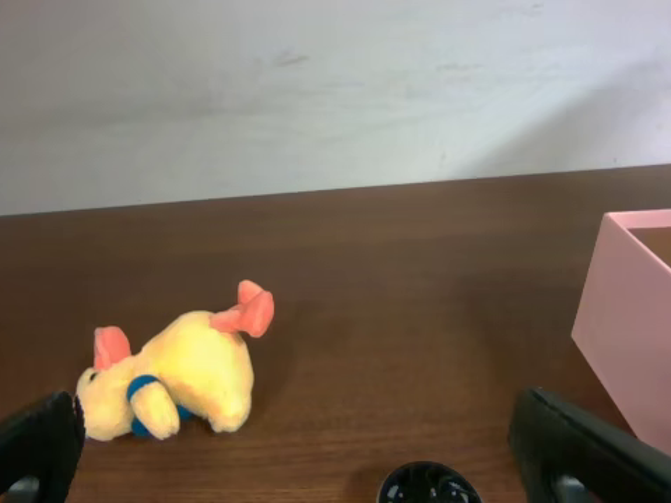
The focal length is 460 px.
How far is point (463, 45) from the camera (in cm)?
52.6
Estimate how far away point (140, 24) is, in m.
0.527
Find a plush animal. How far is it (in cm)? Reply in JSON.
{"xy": [188, 377], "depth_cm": 28.3}
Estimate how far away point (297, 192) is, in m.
0.625
